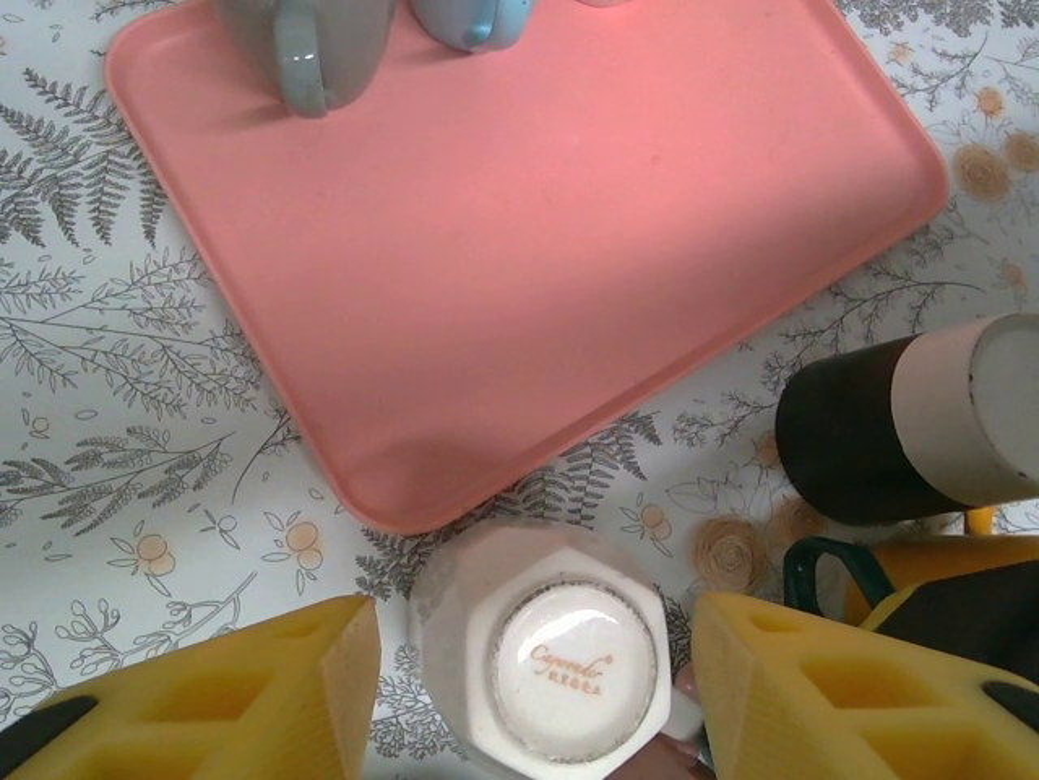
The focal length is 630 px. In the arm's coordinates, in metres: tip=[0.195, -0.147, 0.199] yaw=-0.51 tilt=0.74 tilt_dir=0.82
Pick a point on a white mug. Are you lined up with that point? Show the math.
White mug: at (560, 657)
Where the gripper would land if it went straight down: (472, 596)
Gap right in the image ≈ 0.023 m
Gap up in the image ≈ -0.017 m
Image right, in the arm's axes = (cos(yaw), sin(yaw)) = (cos(-0.51), sin(-0.51)) = (0.873, -0.488)
Image up, in the arm's axes = (-sin(yaw), cos(yaw)) = (0.488, 0.873)
Move = gap right · image right + gap up · image up = 0.023 · (0.873, -0.488) + (-0.017) · (0.488, 0.873) = (0.012, -0.026) m
New position = tip + move = (0.195, -0.147) + (0.012, -0.026) = (0.207, -0.173) m
Distance to move = √(0.012² + (-0.026)²) = 0.029 m
Lined up (within 0.02 m)? 0.029 ≥ 0.02, so no
